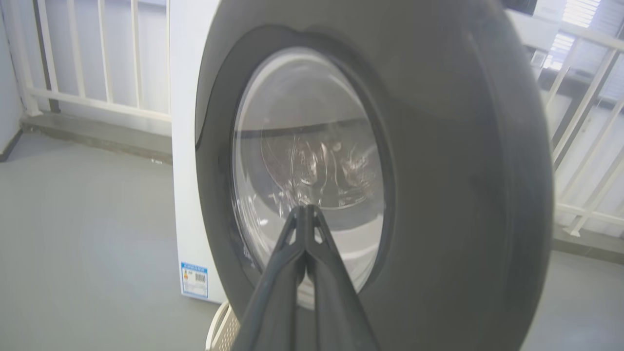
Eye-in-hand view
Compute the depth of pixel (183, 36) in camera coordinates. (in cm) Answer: 37.5
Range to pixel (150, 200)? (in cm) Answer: 95.3
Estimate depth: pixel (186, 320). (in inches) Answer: 21.6
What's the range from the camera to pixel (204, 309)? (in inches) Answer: 22.9
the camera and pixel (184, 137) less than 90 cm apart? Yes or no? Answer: yes
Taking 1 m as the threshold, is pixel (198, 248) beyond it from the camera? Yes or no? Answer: no
